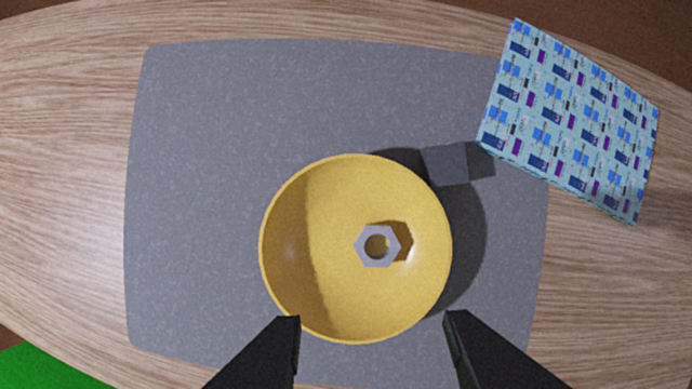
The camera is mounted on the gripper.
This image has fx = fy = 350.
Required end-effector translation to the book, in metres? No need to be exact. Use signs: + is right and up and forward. [0.24, 0.02, 0.23]
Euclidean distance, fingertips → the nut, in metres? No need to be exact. 0.20
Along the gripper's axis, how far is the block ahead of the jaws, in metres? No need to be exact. 0.20
